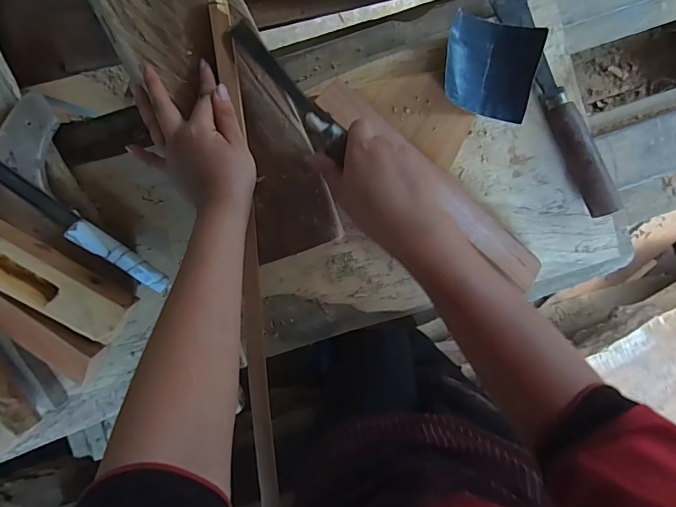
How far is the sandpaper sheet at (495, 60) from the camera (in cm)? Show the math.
Edges: (501, 22), (482, 117)
Physical span ≈ 9.9 cm
Span in the image = √((501 − 482)² + (117 − 22)²) = 97 px
Focal length ≈ 430 px
Depth = focal length × physical span / span in the image = 430 × 9.9 / 97 = 43.9 cm
